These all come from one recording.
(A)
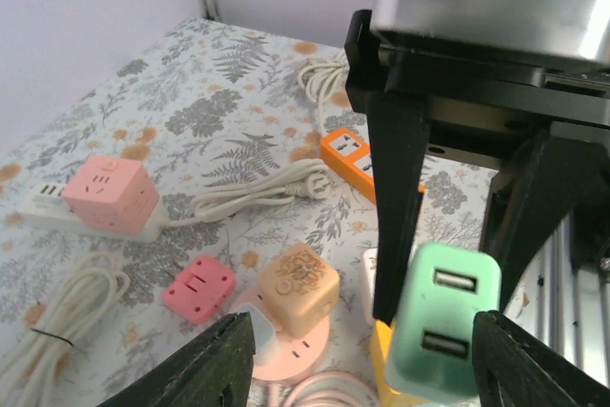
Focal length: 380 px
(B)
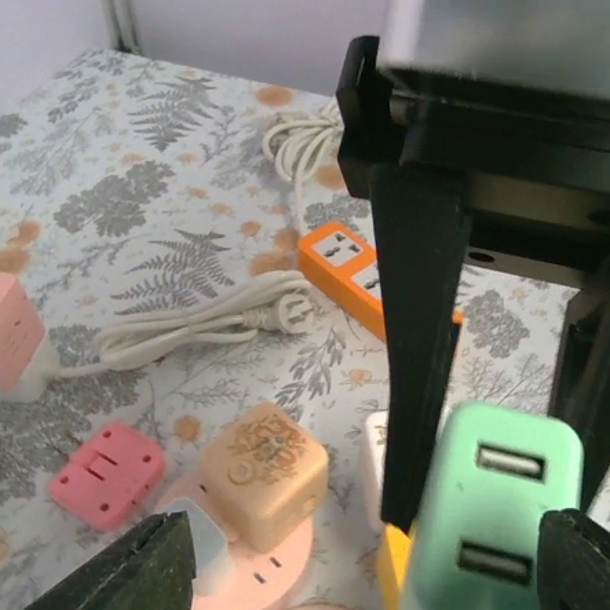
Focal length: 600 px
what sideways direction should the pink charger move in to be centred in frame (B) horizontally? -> right
